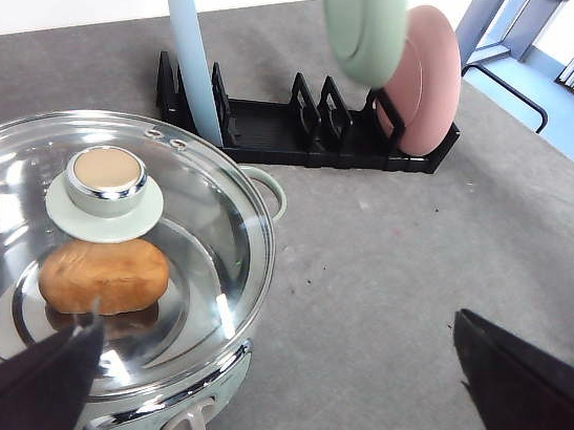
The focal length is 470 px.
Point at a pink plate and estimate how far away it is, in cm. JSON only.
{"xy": [428, 79], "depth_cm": 58.0}
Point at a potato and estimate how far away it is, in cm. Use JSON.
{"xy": [104, 275], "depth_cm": 35.6}
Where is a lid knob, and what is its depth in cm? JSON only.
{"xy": [105, 181], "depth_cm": 28.9}
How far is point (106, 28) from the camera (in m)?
0.75
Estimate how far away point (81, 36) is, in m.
0.71
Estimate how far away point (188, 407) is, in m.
0.30
